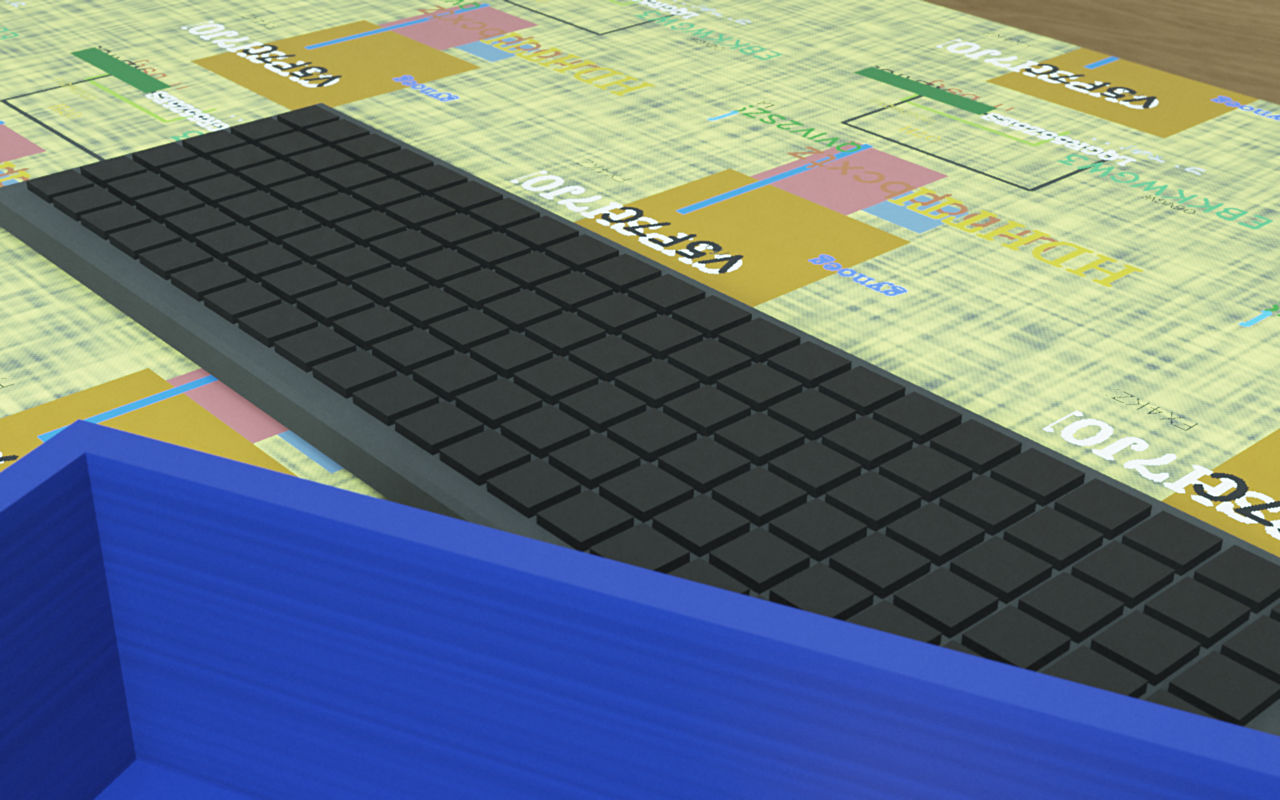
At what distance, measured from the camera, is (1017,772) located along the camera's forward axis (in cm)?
27.2

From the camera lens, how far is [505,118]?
69.3 centimetres

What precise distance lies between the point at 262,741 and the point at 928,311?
0.277 m

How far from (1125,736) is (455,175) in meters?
0.382

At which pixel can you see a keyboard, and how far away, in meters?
(642,411), 0.464 meters

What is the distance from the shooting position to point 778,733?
28.8 cm

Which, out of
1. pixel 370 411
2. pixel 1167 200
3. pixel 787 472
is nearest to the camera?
pixel 787 472

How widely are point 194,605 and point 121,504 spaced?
0.075 ft

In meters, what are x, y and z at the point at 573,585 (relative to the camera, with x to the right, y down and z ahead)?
(-0.011, 0.030, 0.293)

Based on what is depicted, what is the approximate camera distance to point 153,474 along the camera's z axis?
1.060 feet

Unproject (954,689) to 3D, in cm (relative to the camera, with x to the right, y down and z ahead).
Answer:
(4.7, 4.3, 27.0)

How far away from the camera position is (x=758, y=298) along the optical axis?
557 millimetres

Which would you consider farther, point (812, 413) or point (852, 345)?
point (852, 345)

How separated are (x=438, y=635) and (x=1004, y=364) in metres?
0.257

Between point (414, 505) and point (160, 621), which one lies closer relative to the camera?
point (160, 621)

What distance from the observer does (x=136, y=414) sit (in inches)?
19.34

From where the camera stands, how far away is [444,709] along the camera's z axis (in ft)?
1.045

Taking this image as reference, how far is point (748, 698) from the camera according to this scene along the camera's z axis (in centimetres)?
28.8
